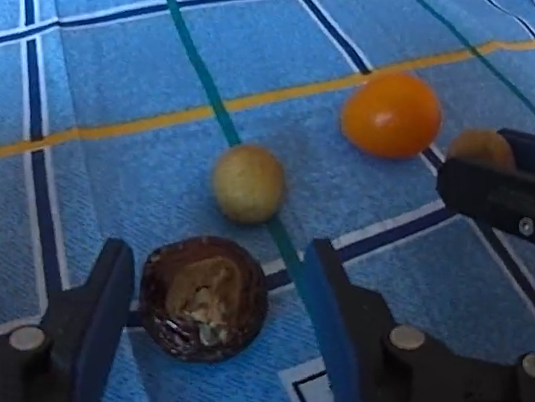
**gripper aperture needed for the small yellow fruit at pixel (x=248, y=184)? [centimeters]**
That'd be about 2.5 cm.

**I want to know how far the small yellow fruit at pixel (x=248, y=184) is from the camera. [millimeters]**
I'd say 148 mm.

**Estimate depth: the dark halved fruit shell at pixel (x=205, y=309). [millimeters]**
Somewhere near 112 mm.

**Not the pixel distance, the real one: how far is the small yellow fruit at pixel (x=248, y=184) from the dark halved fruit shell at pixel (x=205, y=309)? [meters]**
They're about 0.048 m apart.

